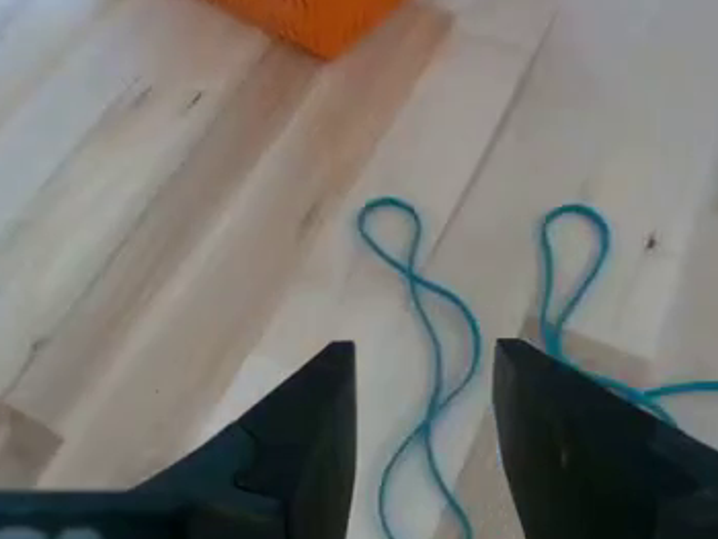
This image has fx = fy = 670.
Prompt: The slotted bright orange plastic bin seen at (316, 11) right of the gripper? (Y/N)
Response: N.

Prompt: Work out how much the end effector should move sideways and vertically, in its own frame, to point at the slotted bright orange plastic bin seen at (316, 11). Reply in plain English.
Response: Move 0.034 m left and 0.056 m up.

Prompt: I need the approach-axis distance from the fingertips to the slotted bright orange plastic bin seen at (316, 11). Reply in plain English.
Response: 0.213 m from the fingertips.

